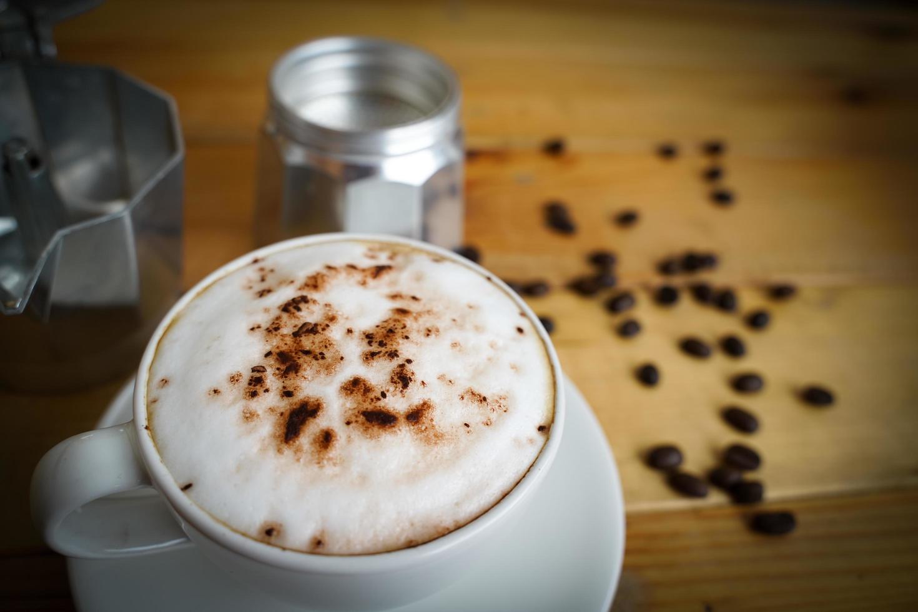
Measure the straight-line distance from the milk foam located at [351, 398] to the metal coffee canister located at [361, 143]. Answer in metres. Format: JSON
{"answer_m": 0.120}
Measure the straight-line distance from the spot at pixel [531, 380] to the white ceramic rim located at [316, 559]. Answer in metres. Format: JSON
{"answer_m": 0.066}
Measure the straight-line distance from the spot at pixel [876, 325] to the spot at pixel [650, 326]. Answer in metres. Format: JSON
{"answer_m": 0.093}
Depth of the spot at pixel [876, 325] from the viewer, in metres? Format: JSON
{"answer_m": 0.381}
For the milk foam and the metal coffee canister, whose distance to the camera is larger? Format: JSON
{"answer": "metal coffee canister"}
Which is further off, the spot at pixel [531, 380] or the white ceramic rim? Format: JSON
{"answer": "spot at pixel [531, 380]"}
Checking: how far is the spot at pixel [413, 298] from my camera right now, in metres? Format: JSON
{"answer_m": 0.244}
